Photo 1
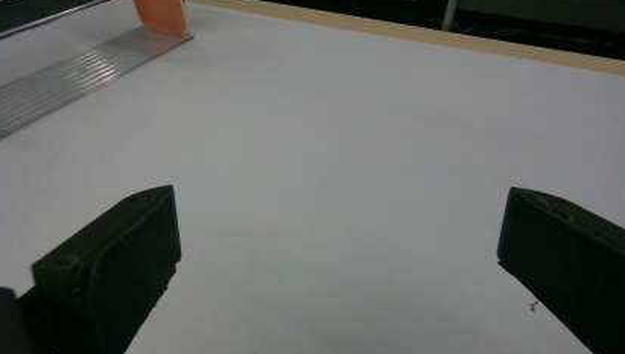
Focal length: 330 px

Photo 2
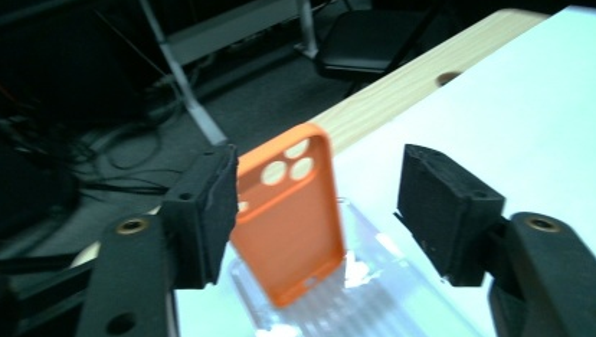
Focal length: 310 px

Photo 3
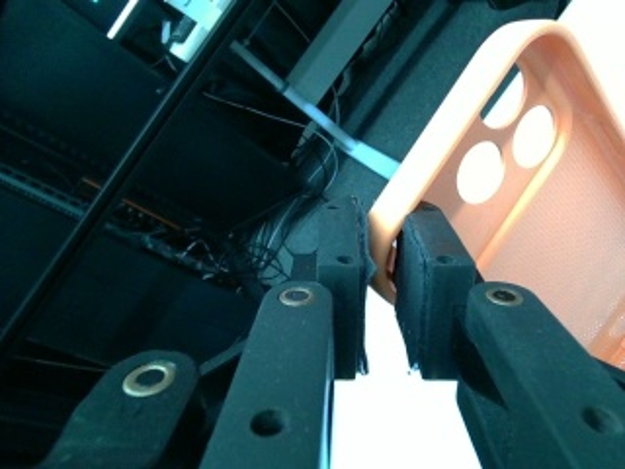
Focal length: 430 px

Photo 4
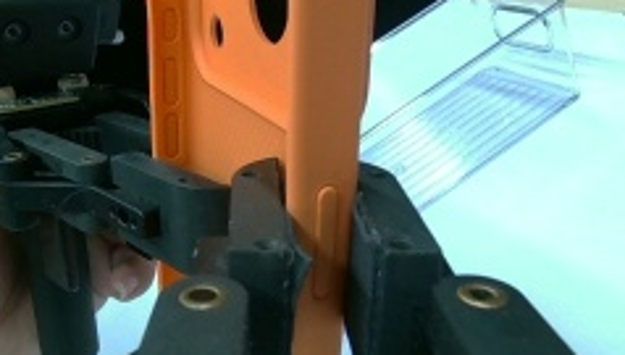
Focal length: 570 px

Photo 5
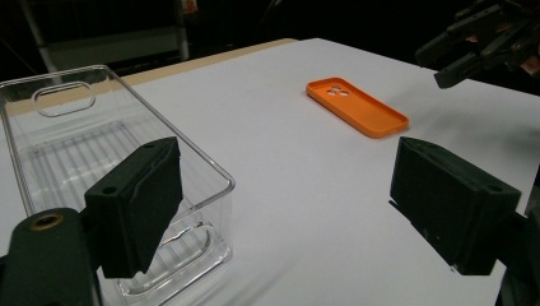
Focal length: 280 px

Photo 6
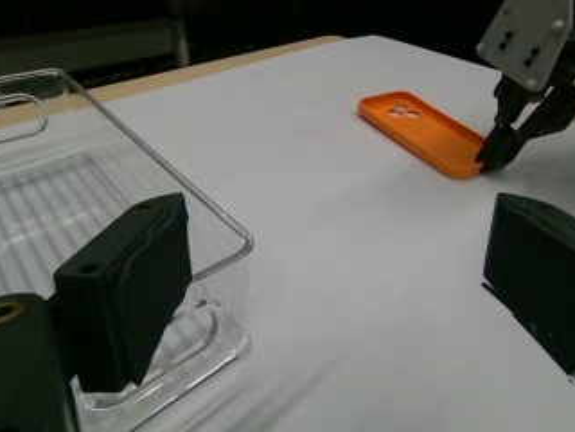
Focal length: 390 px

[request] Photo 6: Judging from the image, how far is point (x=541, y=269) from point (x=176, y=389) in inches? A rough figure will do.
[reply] The segment joining point (x=541, y=269) and point (x=176, y=389) has a length of 6 in.
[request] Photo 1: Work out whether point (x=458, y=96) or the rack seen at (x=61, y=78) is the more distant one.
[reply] Of point (x=458, y=96) and the rack seen at (x=61, y=78), the more distant from the viewpoint is the rack seen at (x=61, y=78).
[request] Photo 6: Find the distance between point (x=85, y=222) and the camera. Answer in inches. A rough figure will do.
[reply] Along the camera's viewing axis, point (x=85, y=222) is 11 in out.
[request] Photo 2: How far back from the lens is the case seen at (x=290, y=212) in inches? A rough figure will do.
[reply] The range from the camera to the case seen at (x=290, y=212) is 8 in.
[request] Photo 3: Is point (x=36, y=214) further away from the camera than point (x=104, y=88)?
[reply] No.
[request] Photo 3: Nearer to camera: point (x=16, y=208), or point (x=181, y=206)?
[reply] Between point (x=16, y=208) and point (x=181, y=206), the one closer to the camera is point (x=16, y=208).
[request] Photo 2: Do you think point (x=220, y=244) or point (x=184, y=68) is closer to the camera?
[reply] Of the two, point (x=220, y=244) and point (x=184, y=68), the one nearest the camera is point (x=220, y=244).
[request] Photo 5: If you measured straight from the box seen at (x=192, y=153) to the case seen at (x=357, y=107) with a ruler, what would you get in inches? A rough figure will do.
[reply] The Euclidean distance from the box seen at (x=192, y=153) to the case seen at (x=357, y=107) measures 11 in.
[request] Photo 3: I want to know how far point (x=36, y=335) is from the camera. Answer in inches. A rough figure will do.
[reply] The scene depth at point (x=36, y=335) is 43 in.
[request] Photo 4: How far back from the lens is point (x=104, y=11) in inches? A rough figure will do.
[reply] Measured from the camera, point (x=104, y=11) is 8 in away.
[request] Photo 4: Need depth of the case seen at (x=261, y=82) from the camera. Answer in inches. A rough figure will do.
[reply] The z-distance from the camera to the case seen at (x=261, y=82) is 4 in.
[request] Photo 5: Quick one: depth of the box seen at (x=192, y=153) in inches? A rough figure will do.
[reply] From where the picture was taken, the box seen at (x=192, y=153) is about 8 in away.
